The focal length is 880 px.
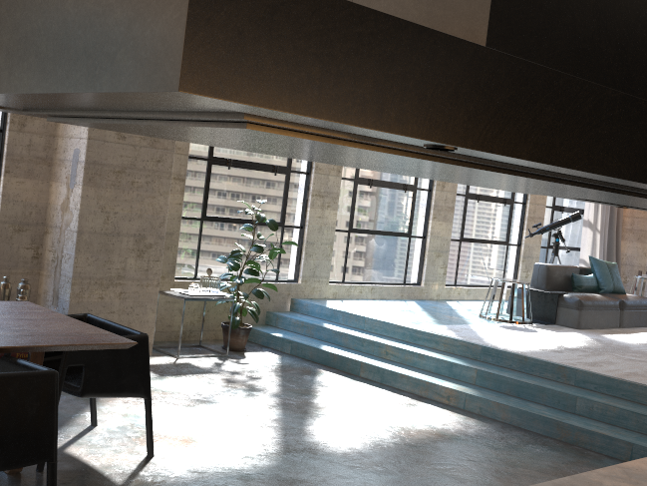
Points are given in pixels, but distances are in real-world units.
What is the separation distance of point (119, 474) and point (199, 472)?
47cm

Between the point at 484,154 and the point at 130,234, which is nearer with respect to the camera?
the point at 484,154

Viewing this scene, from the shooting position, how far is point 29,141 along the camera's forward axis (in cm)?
764

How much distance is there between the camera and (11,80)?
2.40ft

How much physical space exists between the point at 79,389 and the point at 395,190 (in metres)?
6.97

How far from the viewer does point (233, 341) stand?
8853 millimetres

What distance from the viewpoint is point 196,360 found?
8.17 metres

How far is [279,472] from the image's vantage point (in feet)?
17.2

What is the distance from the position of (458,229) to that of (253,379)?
539 centimetres

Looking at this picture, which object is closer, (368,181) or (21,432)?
(21,432)

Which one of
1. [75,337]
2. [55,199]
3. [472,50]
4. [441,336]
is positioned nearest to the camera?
[472,50]

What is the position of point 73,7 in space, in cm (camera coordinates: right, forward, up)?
(-19, 66, 18)

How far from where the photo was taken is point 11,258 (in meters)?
7.66

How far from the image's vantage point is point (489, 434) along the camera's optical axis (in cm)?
684

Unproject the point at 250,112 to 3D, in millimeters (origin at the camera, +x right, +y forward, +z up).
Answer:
(-54, 652, 97)

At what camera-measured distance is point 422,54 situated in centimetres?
72

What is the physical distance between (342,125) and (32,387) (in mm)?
3459

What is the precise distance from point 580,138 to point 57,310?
723cm

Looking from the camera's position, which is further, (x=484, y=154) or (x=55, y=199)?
(x=55, y=199)

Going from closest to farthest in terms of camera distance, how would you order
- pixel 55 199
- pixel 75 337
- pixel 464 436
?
pixel 75 337 → pixel 464 436 → pixel 55 199

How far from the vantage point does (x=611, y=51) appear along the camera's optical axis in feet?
3.53

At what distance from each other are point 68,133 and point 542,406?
465cm

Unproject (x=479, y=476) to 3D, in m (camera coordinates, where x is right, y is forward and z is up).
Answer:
(0.98, 5.72, -1.48)
